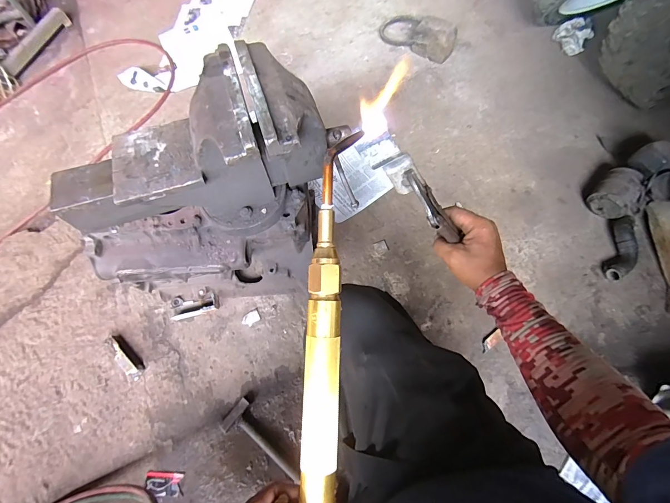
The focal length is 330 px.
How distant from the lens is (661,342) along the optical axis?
31.94 inches

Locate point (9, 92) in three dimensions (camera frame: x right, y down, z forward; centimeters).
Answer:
(-129.6, -63.3, 130.9)

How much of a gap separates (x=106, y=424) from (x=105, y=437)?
1.13 inches

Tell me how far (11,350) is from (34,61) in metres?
1.29

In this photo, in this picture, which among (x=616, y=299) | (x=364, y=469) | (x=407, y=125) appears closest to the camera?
(x=364, y=469)

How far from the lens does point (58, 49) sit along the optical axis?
144.1 centimetres

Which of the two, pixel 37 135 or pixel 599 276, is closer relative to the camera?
pixel 599 276

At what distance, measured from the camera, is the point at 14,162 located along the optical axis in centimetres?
117.2

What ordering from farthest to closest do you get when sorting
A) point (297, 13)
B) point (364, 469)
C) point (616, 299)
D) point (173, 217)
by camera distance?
point (297, 13)
point (616, 299)
point (173, 217)
point (364, 469)

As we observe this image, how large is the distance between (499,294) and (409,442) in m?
0.20

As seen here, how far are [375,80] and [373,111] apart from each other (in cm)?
103.0

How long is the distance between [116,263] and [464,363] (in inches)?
26.36

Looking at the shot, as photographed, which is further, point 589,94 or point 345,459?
point 589,94

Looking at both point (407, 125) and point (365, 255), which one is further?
point (407, 125)

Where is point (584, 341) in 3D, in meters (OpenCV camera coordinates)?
(0.636, 0.230, 0.836)

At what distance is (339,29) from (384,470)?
153.3 centimetres

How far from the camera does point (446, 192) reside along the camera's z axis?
3.401 ft

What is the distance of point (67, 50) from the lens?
4.637ft

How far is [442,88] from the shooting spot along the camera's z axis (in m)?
1.22

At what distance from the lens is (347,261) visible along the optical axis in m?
0.95

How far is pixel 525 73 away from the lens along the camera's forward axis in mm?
1222

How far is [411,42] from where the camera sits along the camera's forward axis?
4.127 feet

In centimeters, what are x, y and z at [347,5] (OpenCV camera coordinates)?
(5.5, -108.1, 144.4)
